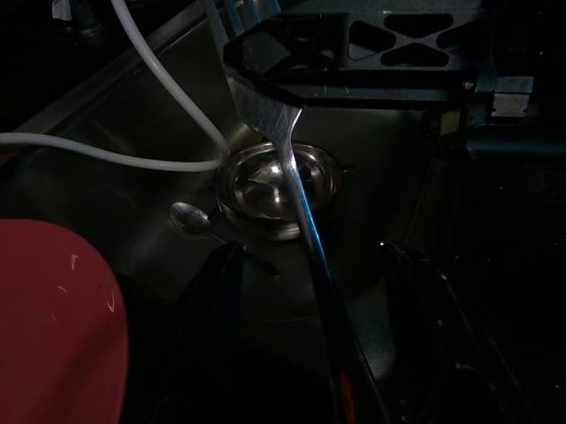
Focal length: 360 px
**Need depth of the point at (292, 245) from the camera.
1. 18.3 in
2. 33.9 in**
1

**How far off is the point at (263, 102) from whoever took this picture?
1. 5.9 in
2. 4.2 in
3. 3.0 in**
2

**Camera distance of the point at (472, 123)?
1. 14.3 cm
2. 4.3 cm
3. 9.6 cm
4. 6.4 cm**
3

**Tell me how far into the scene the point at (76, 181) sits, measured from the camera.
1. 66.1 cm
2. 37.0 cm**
2

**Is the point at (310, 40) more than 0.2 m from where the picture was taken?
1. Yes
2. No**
2

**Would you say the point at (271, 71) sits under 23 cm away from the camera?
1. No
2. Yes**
2

